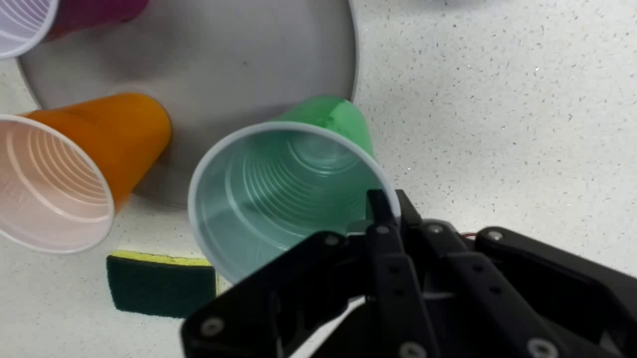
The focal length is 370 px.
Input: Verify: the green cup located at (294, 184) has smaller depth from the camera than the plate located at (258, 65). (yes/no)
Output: yes
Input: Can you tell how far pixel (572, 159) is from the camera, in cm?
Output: about 30.9 centimeters
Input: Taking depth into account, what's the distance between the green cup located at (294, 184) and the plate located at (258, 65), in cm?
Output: about 12.0 centimeters
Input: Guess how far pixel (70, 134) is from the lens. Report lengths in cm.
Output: about 20.0 centimeters
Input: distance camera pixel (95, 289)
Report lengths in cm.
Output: about 39.6 centimeters
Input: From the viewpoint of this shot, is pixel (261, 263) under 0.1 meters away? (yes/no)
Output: no
